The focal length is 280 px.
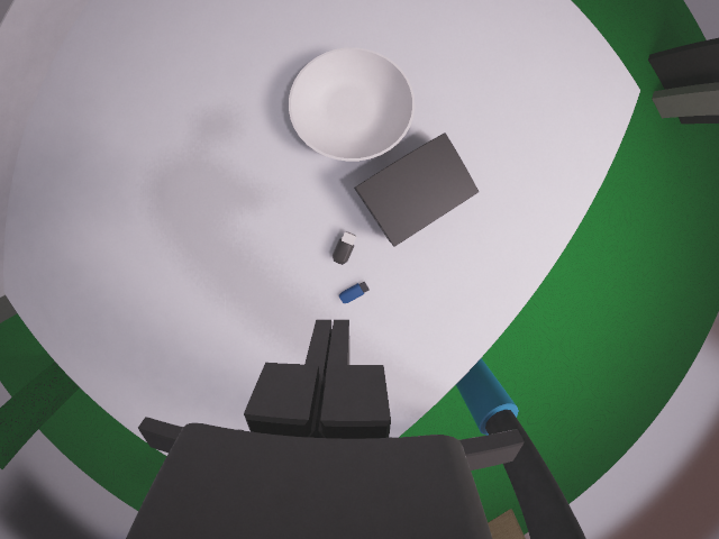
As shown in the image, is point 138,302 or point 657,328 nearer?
point 138,302

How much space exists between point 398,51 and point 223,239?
1.178ft

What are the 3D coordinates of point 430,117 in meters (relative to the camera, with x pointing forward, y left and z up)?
(0.332, -0.095, 0.203)

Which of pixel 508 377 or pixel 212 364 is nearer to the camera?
pixel 212 364

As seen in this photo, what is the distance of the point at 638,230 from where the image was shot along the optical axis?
1111mm

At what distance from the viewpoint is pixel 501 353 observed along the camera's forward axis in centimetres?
124.8

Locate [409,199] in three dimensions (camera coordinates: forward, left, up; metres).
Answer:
(0.310, -0.057, 0.079)

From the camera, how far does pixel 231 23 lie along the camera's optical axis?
0.898 feet

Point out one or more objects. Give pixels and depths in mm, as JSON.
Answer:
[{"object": "plug", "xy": [344, 248], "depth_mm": 356}, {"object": "bowl", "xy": [352, 103], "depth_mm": 320}, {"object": "box", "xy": [417, 189], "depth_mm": 307}]

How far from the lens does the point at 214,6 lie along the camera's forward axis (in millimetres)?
259

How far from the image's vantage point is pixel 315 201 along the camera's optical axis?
1.172ft

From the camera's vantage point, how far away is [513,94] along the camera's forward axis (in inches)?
12.69

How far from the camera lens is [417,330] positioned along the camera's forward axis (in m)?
0.415

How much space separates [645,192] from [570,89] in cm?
157.8

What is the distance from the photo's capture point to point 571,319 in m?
1.229

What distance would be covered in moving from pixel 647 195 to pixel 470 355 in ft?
5.950

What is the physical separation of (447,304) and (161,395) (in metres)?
0.575
